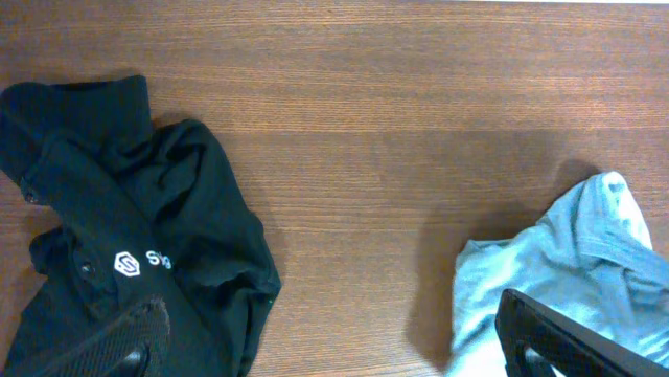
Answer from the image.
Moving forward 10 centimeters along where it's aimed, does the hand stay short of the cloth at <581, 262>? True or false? true
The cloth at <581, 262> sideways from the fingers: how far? right: 24.4 centimeters
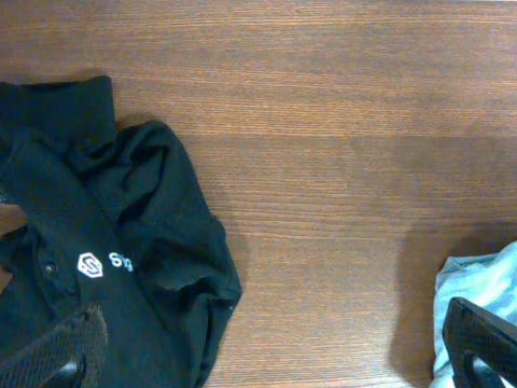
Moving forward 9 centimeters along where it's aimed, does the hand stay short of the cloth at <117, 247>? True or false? true
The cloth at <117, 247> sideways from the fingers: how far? left: 13.1 centimeters
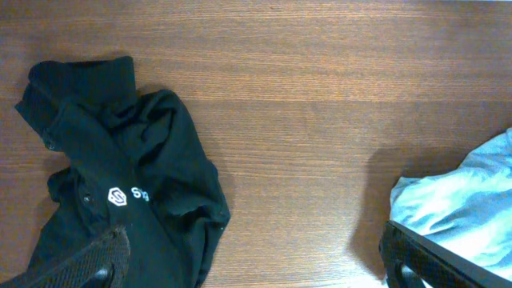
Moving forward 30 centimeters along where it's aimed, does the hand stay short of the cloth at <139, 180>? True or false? false
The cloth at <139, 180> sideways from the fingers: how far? left: 13.4 centimeters
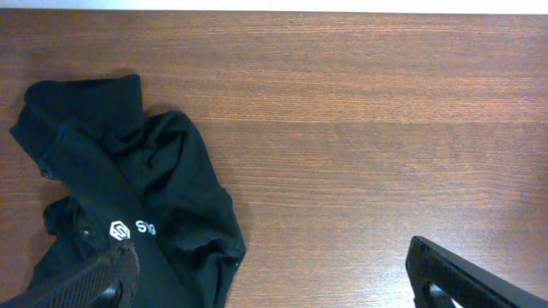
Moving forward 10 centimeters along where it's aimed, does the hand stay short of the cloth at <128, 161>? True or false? true
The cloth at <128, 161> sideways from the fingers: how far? left: 15.0 centimeters
